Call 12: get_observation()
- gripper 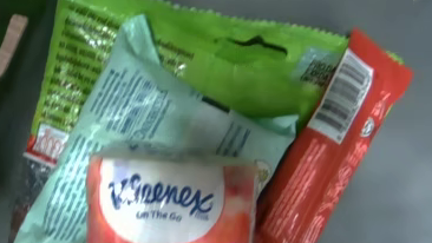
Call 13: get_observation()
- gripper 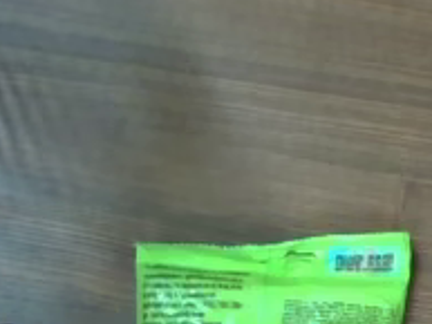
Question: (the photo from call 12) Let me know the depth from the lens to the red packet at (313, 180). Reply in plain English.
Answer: The depth is 14.7 centimetres.

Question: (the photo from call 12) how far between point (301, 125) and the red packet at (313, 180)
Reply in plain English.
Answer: It comes to 2.1 centimetres.

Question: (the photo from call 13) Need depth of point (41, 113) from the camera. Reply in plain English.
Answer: Estimated at 44.0 centimetres.

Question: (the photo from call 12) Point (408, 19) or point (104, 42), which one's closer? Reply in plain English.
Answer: It looks like point (104, 42) is nearer.

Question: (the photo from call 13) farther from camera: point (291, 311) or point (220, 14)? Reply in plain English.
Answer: Point (220, 14) is deeper.

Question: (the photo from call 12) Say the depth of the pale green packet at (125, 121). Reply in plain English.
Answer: It's roughly 13.5 centimetres from the lens.

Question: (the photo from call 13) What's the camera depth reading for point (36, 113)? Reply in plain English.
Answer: Roughly 44.0 centimetres from the viewpoint.

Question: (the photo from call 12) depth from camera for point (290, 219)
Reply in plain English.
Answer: Point (290, 219) sits about 14.4 centimetres away.

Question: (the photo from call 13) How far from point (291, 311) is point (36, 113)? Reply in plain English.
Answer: That's roughly 18.2 centimetres.

